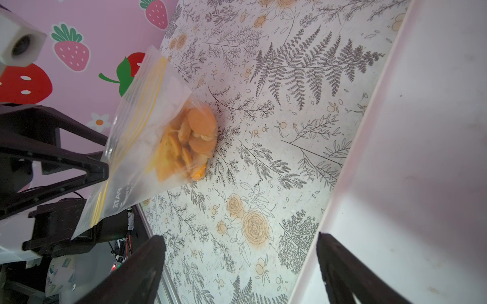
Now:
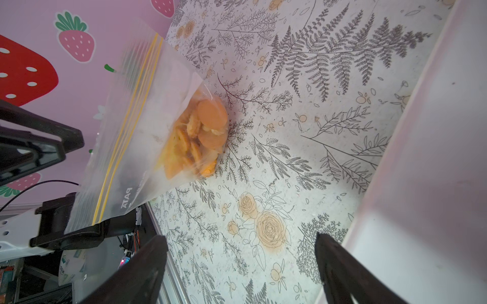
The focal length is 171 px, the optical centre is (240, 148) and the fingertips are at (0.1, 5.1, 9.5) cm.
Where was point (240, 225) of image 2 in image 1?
[228, 225]
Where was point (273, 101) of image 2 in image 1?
[257, 110]
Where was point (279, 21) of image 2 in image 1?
[263, 38]
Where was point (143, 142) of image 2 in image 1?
[136, 147]
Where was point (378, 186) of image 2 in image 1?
[344, 184]
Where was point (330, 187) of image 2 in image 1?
[306, 186]
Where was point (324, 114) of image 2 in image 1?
[300, 121]
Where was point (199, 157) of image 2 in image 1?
[190, 161]
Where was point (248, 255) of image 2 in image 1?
[235, 253]
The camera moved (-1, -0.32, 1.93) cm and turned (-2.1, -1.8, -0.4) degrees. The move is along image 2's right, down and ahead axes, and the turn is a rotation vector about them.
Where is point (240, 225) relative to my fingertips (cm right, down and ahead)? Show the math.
Same point in image 1: (228, 225)
Lens distortion: small
Corrected for the turn = (228, 225) rotated by (2.1, 1.8, 0.4) degrees = (233, 217)
Shift in y = 217 - 225 = -8 px, too small to triangulate
Depth by eye ≈ 22.8 cm
Right of the camera ≈ 0.1 cm
Down from the camera ≈ 9.6 cm
From the fingertips = (right, down, depth) - fingertips = (0.1, 9.6, 22.8) - (0.1, 5.1, 9.5) = (0.0, 4.5, 13.3) cm
Would closing now pinch that exact spot? no
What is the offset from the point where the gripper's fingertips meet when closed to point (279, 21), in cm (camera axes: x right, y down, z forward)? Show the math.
Same point in image 1: (263, 38)
Lens distortion: small
Corrected for the turn = (263, 38) rotated by (2.1, 1.8, 0.4) degrees = (270, 29)
Shift in x = 270 - 279 = -9 px, too small to triangulate
Depth by eye ≈ 23.9 cm
Right of the camera ≈ 5.5 cm
Down from the camera ≈ -16.6 cm
From the fingertips = (right, down, depth) - fingertips = (5.5, -16.6, 23.9) - (0.1, 5.1, 9.5) = (5.4, -21.7, 14.4) cm
Would closing now pinch that exact spot? no
